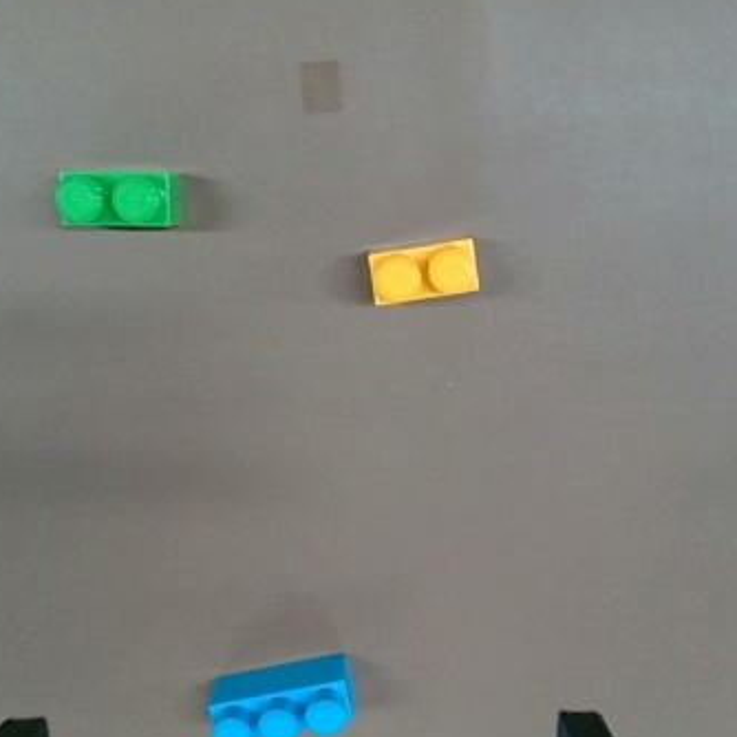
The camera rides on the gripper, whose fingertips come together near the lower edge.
After going 0.18 metres forward, am I still short of the yellow block? Return a boolean.
True
How far forward of the tool tip is the green brick, along the tool axis?
Around 0.328 metres
Does the yellow block appear on the right-hand side relative to the gripper? Return a boolean.
True
The gripper needs to line up with the green brick; what side-to-side move does that take?
Left by 0.141 metres
